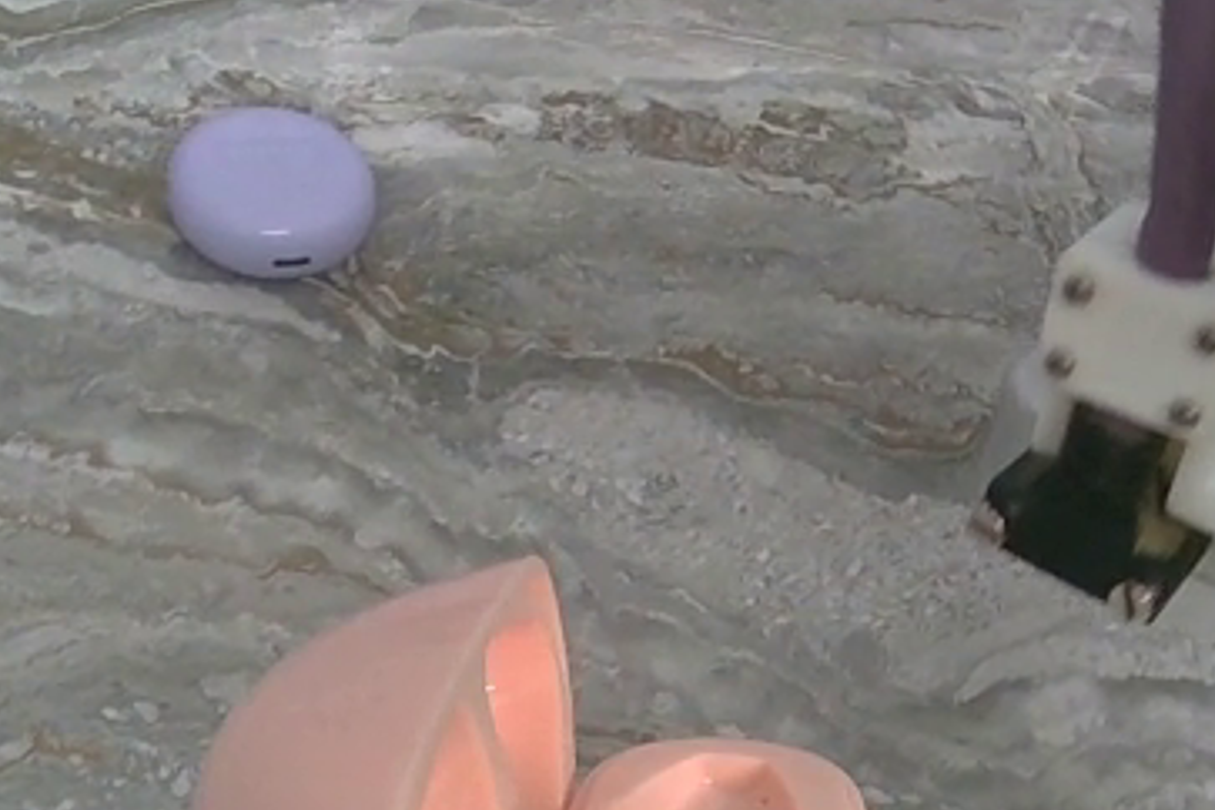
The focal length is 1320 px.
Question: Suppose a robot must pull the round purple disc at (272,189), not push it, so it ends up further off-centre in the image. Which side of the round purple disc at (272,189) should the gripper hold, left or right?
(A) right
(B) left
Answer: (B) left

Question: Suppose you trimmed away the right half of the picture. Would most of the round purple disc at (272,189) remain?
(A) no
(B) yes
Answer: (B) yes

